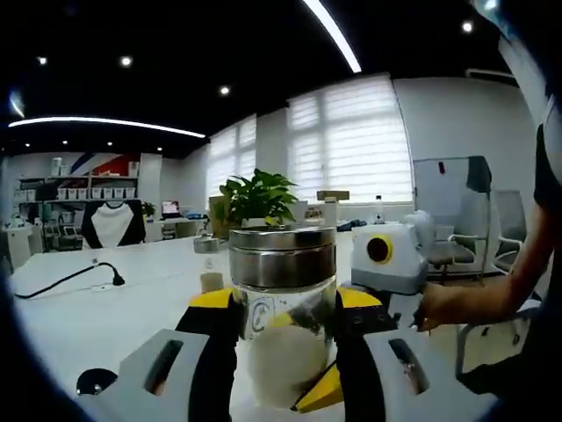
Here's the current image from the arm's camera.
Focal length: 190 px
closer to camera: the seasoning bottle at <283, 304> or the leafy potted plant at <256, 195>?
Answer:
Pretty sure it's the seasoning bottle.
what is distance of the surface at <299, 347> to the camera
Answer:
That's 0.07m.
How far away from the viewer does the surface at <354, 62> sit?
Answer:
1.53m from the camera.
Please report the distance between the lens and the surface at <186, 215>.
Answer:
3.00m, roughly.
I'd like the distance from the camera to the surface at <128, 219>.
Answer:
0.77m from the camera.
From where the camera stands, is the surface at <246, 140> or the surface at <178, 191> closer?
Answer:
the surface at <246, 140>
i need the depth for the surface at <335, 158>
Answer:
It's about 2.29m away.
